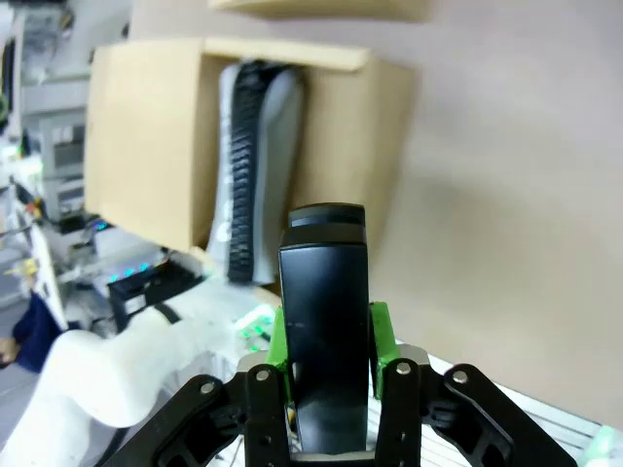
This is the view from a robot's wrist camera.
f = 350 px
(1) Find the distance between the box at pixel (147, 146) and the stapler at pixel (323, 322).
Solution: ~34.6 cm
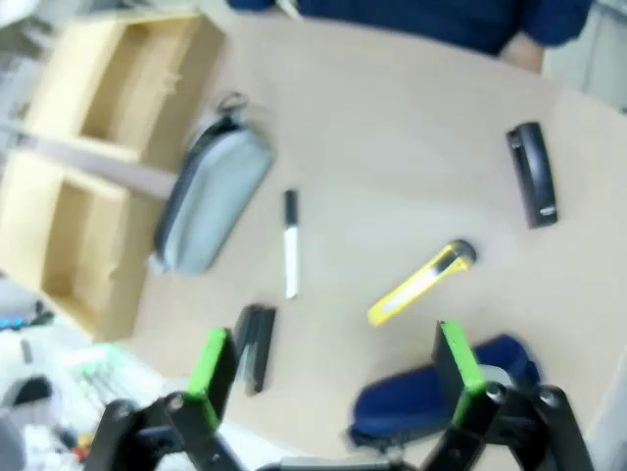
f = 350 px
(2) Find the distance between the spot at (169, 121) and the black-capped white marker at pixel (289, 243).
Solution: ~24.1 cm
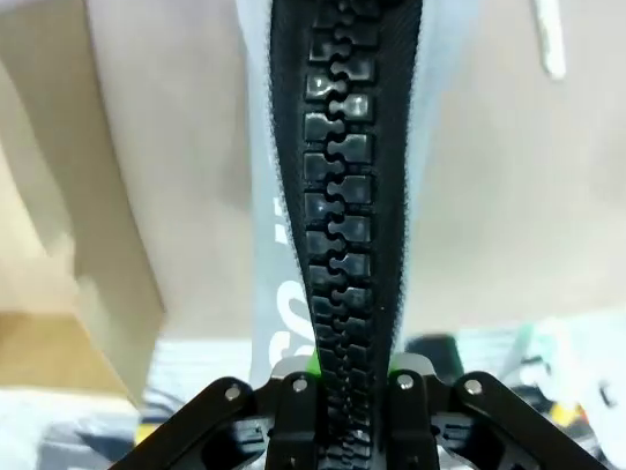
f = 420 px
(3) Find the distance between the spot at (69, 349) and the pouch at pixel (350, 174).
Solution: ~29.2 cm
